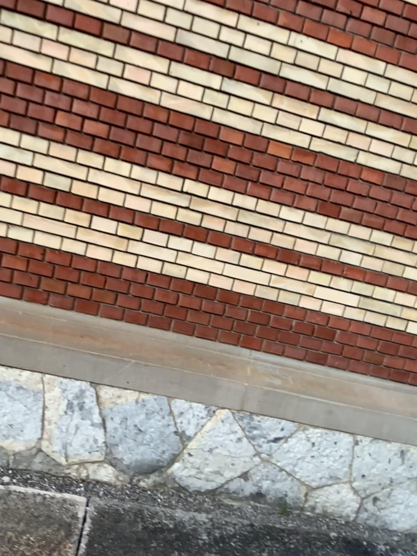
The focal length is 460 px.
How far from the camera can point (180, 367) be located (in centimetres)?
234

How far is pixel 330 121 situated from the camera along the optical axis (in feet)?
7.38

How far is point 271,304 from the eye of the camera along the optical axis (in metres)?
2.42

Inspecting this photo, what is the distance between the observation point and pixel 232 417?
7.87 ft

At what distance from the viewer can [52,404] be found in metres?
2.28

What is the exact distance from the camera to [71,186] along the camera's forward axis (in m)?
2.19

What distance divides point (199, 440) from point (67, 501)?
27.4 inches

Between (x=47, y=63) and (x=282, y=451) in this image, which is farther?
(x=282, y=451)

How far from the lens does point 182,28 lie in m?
2.10

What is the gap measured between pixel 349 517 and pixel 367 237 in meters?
1.58

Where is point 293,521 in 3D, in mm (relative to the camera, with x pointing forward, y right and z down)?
(2447, 456, 1333)

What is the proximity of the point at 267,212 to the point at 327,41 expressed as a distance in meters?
0.85

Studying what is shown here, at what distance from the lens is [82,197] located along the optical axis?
86.8 inches

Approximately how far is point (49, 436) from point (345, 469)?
1.60 meters

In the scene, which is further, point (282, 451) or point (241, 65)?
point (282, 451)

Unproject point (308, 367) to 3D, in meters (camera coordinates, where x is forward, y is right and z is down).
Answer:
(2.49, 0.55, 0.52)

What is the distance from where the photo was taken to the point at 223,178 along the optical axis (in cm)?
226

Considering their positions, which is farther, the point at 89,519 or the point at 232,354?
the point at 232,354

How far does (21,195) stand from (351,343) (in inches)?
73.4

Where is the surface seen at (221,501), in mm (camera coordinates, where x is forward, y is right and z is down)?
(2445, 73, 1227)

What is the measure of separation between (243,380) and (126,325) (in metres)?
0.67
